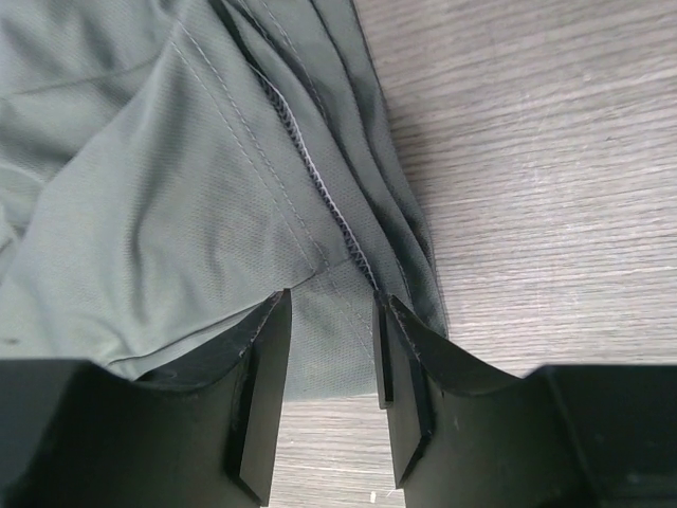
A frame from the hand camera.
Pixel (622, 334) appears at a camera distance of 6.2in.
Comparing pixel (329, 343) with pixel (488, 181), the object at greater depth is pixel (329, 343).
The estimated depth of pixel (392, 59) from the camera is 5.6in.
